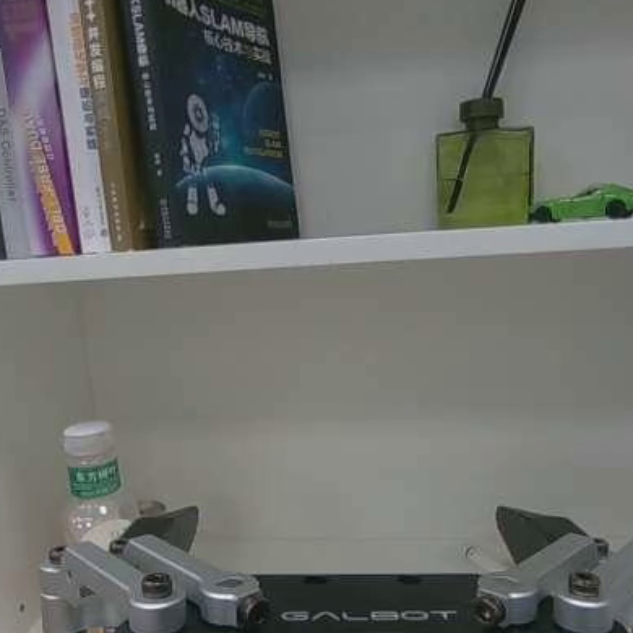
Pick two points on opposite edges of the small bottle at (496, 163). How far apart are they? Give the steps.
Physical size ≈ 9.0 cm
Edges: (437, 163), (533, 163)
Apparent size = 533 - 437 = 96 px
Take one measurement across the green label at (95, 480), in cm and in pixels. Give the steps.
Physical size ≈ 3.8 cm
Edges: (70, 485), (118, 476)
Apparent size = sqrt((118 - 70)^2 + (485 - 476)^2) = 49 px
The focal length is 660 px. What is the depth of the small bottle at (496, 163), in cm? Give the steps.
Depth = focal length * physical size / apparent size = 660 * 9.0 / 96 = 61.9 cm
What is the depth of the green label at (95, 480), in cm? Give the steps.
Depth = focal length * physical size / apparent size = 660 * 3.8 / 49 = 51.2 cm
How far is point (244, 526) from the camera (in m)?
0.772
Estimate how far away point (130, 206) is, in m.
0.497
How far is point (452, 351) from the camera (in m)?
0.698
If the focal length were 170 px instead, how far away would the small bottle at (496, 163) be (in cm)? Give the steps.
Depth = focal length * physical size / apparent size = 170 * 9.0 / 96 = 15.9 cm
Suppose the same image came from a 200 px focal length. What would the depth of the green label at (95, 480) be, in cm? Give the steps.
Depth = focal length * physical size / apparent size = 200 * 3.8 / 49 = 15.5 cm
